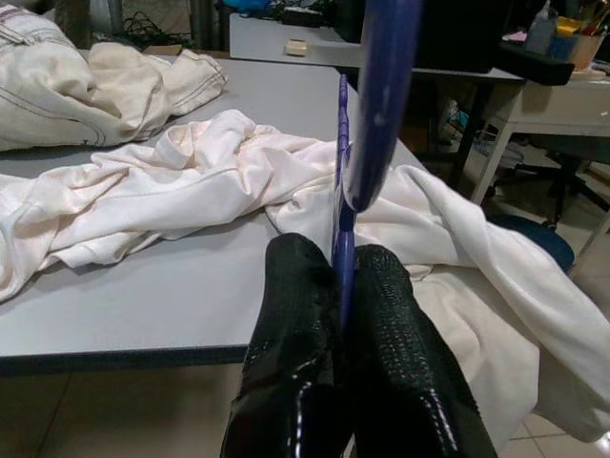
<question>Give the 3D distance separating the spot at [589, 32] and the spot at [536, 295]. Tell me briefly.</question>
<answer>It comes to 108 cm.</answer>
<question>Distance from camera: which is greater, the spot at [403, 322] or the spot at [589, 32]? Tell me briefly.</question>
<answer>the spot at [589, 32]</answer>
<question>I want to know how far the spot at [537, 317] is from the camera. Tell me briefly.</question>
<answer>Approximately 22 cm.</answer>
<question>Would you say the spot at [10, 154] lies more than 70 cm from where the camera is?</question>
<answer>No</answer>
